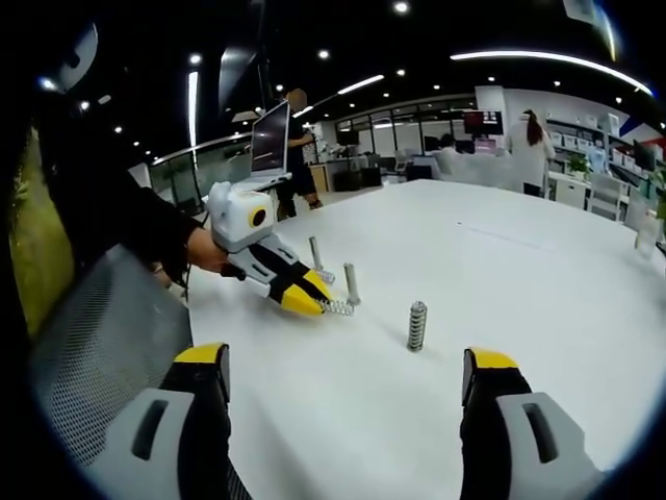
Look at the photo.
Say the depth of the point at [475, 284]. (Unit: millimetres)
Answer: 278 millimetres
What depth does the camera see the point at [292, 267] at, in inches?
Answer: 10.9 inches
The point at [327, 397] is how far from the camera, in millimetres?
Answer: 170 millimetres
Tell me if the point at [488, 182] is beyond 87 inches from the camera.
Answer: No
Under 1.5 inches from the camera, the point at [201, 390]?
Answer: No
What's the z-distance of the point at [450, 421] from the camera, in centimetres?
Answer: 12.5 centimetres
